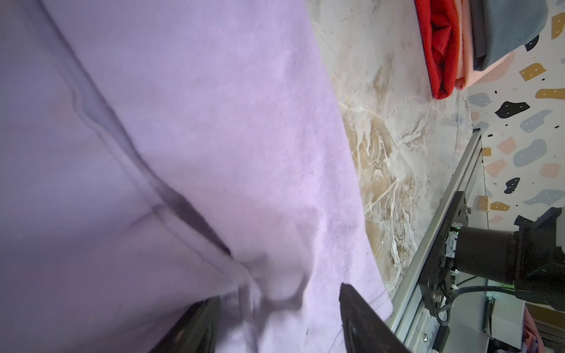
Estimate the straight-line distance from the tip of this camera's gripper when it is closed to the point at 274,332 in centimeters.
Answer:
3.0

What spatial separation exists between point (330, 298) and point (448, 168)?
31.2 cm

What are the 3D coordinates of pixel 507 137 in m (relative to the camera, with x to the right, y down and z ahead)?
(0.488, -0.096, 0.424)

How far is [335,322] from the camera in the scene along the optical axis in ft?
0.466

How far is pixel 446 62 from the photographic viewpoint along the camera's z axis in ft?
0.816

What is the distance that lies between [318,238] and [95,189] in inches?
4.41

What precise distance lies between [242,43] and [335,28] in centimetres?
8.6

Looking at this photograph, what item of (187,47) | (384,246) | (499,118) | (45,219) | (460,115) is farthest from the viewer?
(499,118)

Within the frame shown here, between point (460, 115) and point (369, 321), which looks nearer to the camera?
point (369, 321)

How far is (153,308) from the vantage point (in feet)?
0.258

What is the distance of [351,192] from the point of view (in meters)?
0.152

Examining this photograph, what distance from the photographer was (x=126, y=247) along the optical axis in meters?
0.075

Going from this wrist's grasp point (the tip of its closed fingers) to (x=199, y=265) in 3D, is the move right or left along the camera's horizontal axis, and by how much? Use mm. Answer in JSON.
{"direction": "left", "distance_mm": 35}

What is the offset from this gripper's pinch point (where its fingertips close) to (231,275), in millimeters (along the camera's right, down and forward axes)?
(-23, -9, 4)

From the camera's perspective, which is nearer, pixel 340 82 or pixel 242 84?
pixel 242 84

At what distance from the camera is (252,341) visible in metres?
0.103

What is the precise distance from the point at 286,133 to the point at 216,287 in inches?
3.24

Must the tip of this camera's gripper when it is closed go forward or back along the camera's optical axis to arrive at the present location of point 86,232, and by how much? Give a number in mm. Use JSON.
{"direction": "back", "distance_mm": 26}

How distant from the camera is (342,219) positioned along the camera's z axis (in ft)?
0.477

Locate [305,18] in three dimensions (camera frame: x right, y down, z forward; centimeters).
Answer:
(1.7, -9.8, 12.5)

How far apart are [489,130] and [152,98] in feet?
2.078

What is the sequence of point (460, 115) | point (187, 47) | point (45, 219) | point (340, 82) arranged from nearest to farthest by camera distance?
point (45, 219) → point (187, 47) → point (340, 82) → point (460, 115)

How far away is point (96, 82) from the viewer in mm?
68

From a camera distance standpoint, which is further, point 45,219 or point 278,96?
point 278,96

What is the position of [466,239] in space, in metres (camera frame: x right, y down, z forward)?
(0.256, 0.070, 0.271)

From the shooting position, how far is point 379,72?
0.184m

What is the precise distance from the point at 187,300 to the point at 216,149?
0.063 meters
